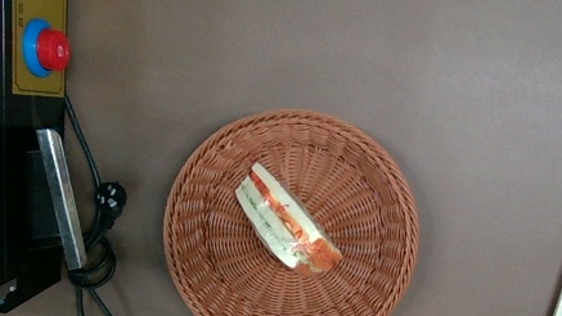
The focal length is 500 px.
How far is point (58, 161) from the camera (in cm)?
51.2
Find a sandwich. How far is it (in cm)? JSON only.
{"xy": [286, 217], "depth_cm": 53.9}
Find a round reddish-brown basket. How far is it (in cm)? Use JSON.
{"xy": [353, 287], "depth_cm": 63.0}
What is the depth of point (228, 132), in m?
0.551
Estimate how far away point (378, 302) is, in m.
0.604
